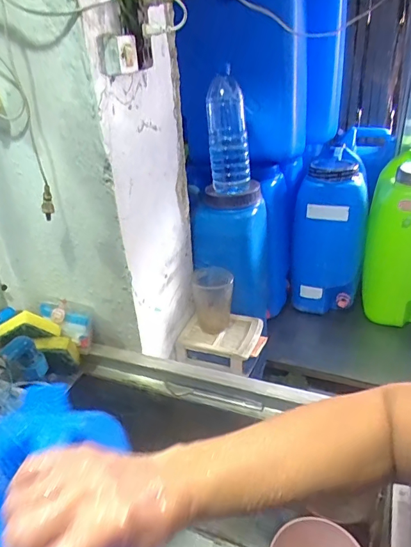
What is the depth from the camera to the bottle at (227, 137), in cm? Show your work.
Opposite edges: (226, 64), (237, 193)
Actual span parallel to the image plane ≈ 26.2 cm
Span in pixels = sqrt((237 - 226)^2 + (193 - 64)^2) = 129 px
Focal length ≈ 420 px
Distance from the camera = focal length * actual span / span in pixels = 420 * 26.2 / 129 = 85.3 cm
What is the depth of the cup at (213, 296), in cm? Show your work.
Opposite edges: (213, 266), (213, 334)
Actual span parallel to the image plane ≈ 15.0 cm
Span in pixels = 334 - 266 = 68 px
Distance from the camera = focal length * actual span / span in pixels = 420 * 15.0 / 68 = 92.6 cm
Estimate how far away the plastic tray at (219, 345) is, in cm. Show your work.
Opposite edges: (176, 341), (260, 341)
Actual span parallel to the image plane ≈ 18.9 cm
Span in pixels = 260 - 176 = 84 px
Distance from the camera = focal length * actual span / span in pixels = 420 * 18.9 / 84 = 94.5 cm
